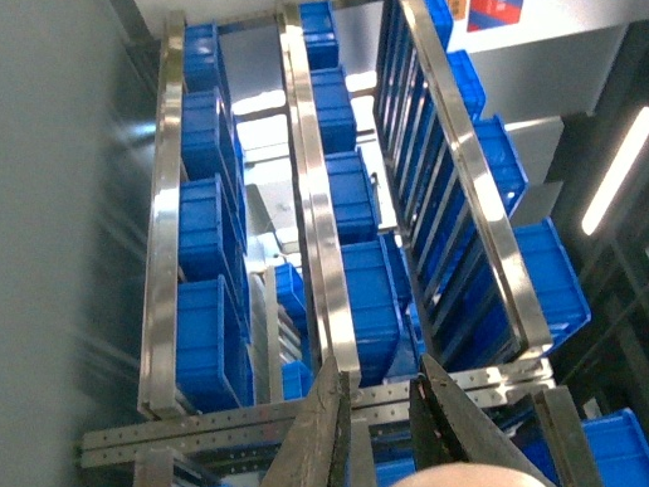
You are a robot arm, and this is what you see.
From the lens, point (620, 447) is about 1.3 m away.
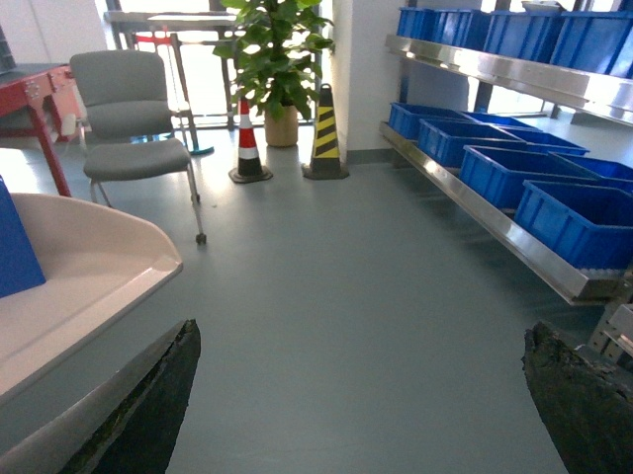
From the lens, point (435, 36) is about 2.1 m away.
